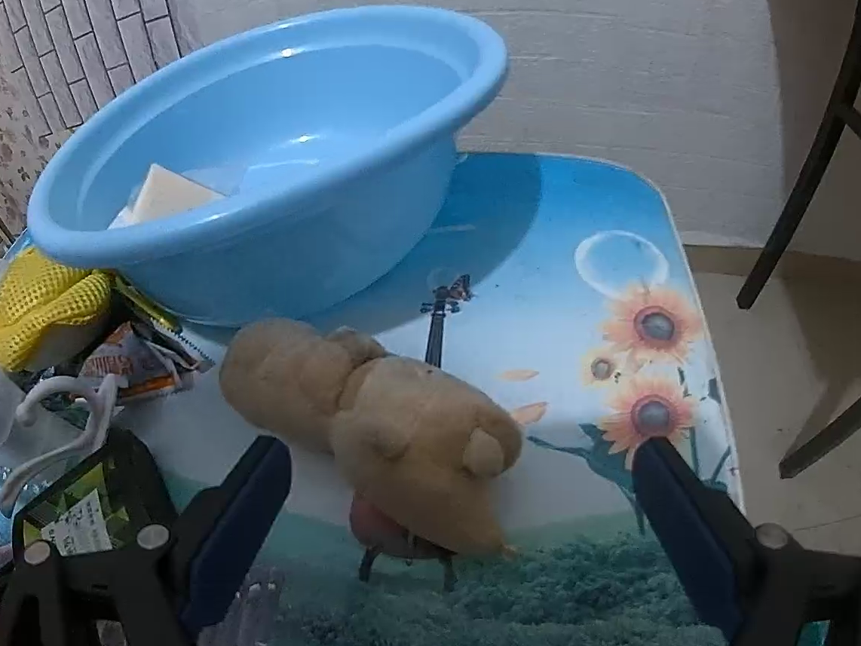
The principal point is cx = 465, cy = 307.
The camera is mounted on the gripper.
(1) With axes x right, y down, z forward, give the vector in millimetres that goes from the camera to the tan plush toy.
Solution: (-14, 34, 123)
